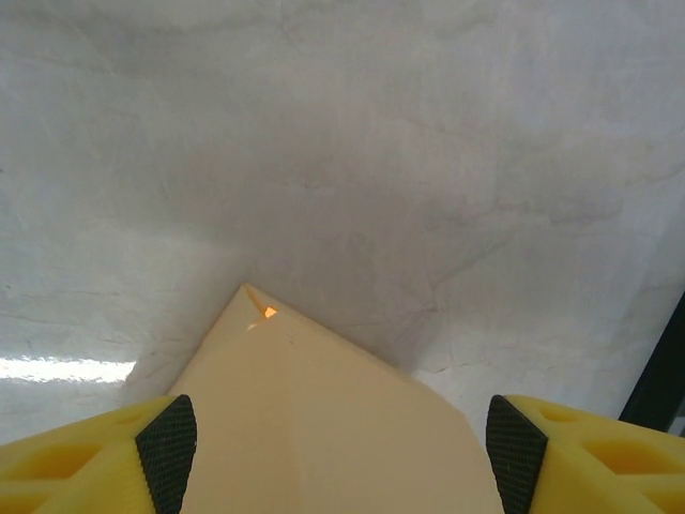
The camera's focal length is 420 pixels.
The nearer to the camera, of point x=152, y=142 and point x=612, y=263, is point x=152, y=142.
The nearer to the camera, of point x=211, y=269 and point x=611, y=132, is point x=211, y=269.
Point x=318, y=277 appears at a camera distance of 9.0 in.
Point x=133, y=395 has a depth from the camera of 7.9 in.
The 3D distance between point x=481, y=19 and point x=612, y=263 comes to 10.3 in.
Measured from the camera, point x=481, y=19 is 8.8 in away.
